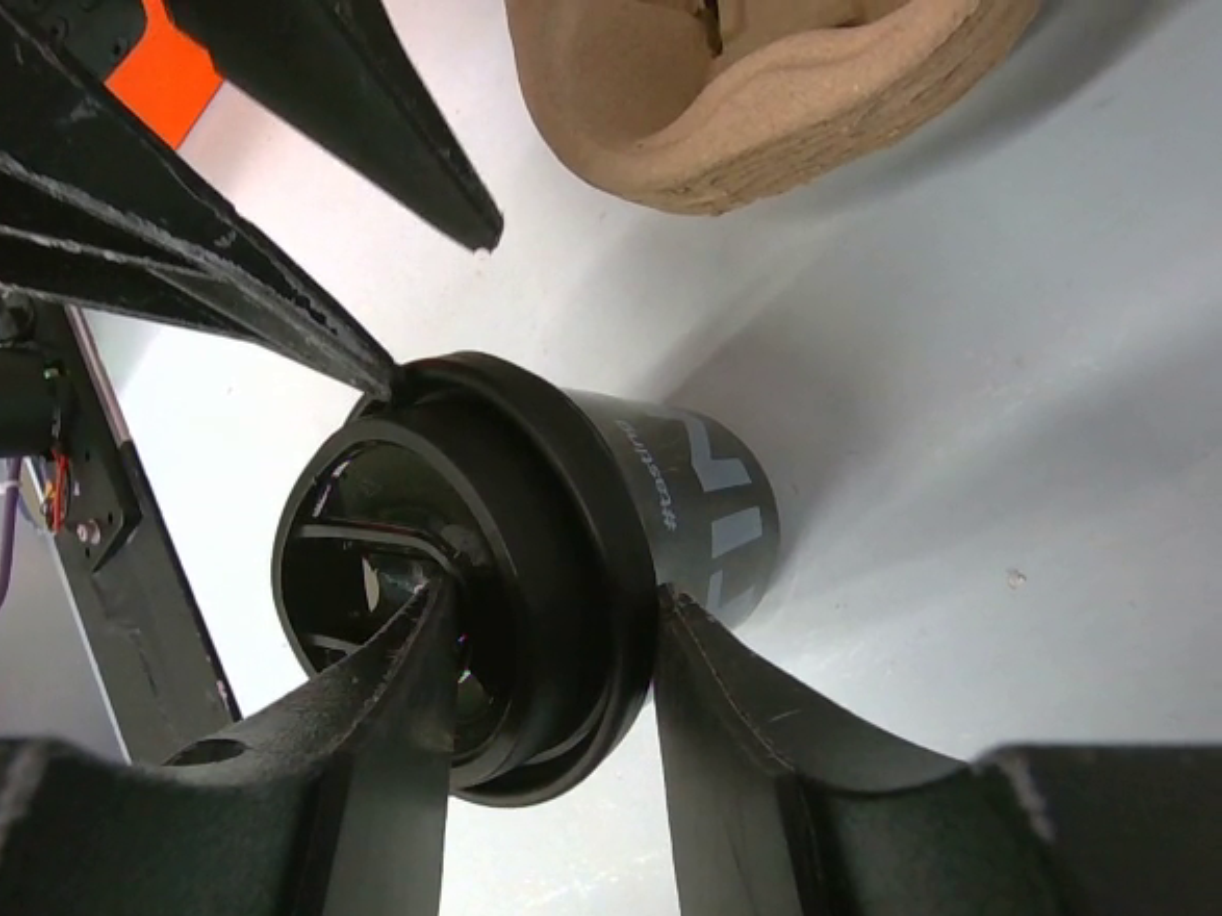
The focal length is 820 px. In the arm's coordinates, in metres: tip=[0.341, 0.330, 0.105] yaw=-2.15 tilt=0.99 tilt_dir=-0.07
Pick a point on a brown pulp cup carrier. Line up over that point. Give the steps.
Brown pulp cup carrier: at (710, 144)
Going straight down, the gripper lands at: (558, 596)
Gap right in the image ≈ 0.019 m
Gap up in the image ≈ 0.083 m
Image right, in the arm's axes = (cos(yaw), sin(yaw)) = (cos(-2.15), sin(-2.15)) = (-0.547, -0.837)
Image up, in the arm's axes = (-sin(yaw), cos(yaw)) = (0.837, -0.547)
Move = gap right · image right + gap up · image up = 0.019 · (-0.547, -0.837) + 0.083 · (0.837, -0.547) = (0.059, -0.061) m
Target = tip + move = (0.341, 0.330) + (0.059, -0.061) = (0.400, 0.269) m
Length of the move = √(0.059² + (-0.061)²) = 0.085 m
Lined up before moving (within 0.02 m)? 0.085 ≥ 0.02, so no
